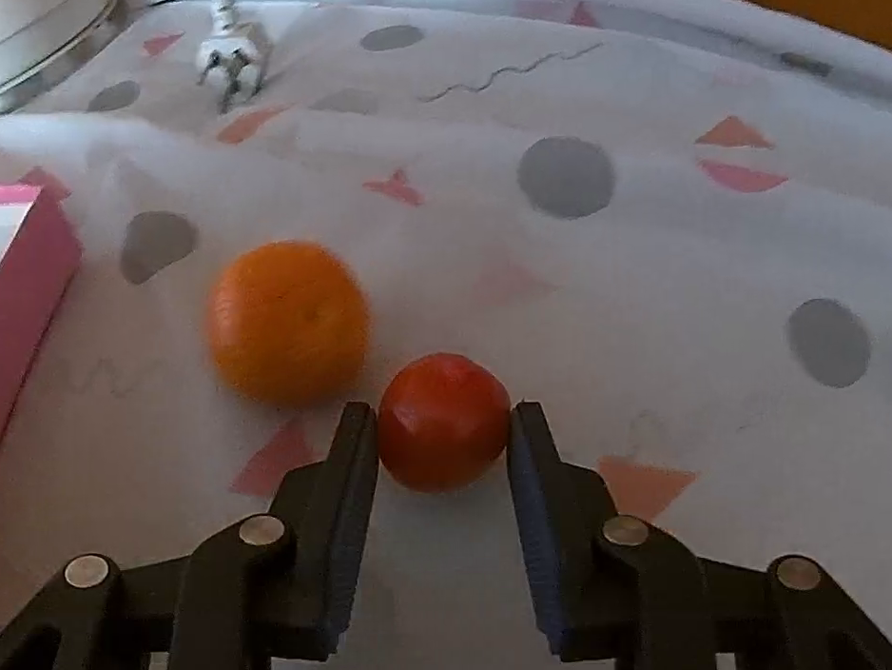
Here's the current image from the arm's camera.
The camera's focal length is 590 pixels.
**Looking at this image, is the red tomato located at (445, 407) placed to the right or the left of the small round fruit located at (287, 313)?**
right

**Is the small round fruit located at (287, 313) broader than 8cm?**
nope

